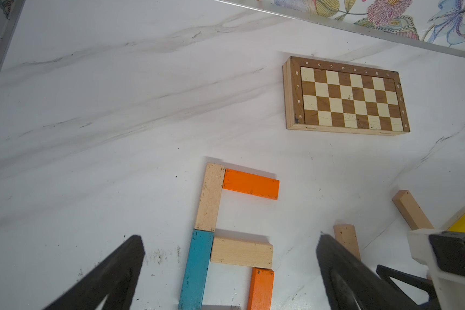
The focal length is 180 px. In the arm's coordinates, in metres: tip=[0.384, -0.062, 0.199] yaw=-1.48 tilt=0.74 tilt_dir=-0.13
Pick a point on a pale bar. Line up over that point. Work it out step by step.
Pale bar: pixel (240, 252)
Going straight down, the gripper lands at: (207, 212)
Gap right in the image ≈ 0.049 m
Gap up in the image ≈ -0.052 m
Image right, in the arm's axes = (cos(yaw), sin(yaw)) = (cos(-1.48), sin(-1.48)) = (0.091, -0.996)
Image up, in the arm's axes = (-sin(yaw), cos(yaw)) = (0.996, 0.091)
Move = gap right × image right + gap up × image up = 0.049 × (0.091, -0.996) + (-0.052) × (0.996, 0.091) = (-0.047, -0.054) m
Target = tip + move = (0.384, -0.062) + (-0.047, -0.054) = (0.337, -0.116) m
Length of the move = √((-0.047)² + (-0.054)²) = 0.072 m
Lined up before moving (within 0.02 m)? 0.072 ≥ 0.02, so no
